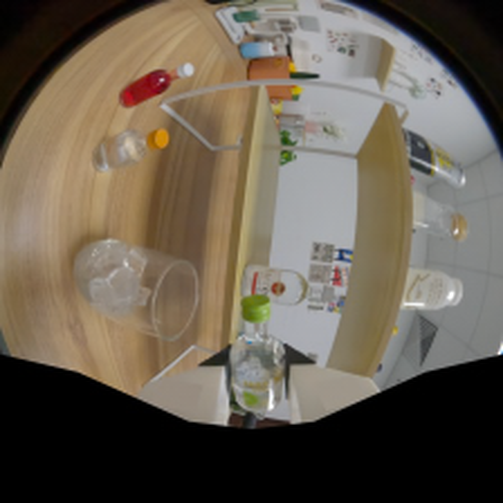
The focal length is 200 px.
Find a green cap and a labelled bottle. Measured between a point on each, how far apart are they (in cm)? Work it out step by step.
Green cap: pixel (254, 308), depth ≈ 9.9 cm
Labelled bottle: pixel (279, 286), depth ≈ 19.3 cm
Gap in the image plane ≈ 2.7 cm
Depth gap = 19.3 − 9.9 = 9.4 cm
Distance = √(gap in the image plane² + depth gap²) = √(2.7² + 9.4²) = 9.8 cm
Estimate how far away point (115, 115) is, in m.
0.143
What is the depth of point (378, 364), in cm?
15.2
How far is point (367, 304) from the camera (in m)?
0.221
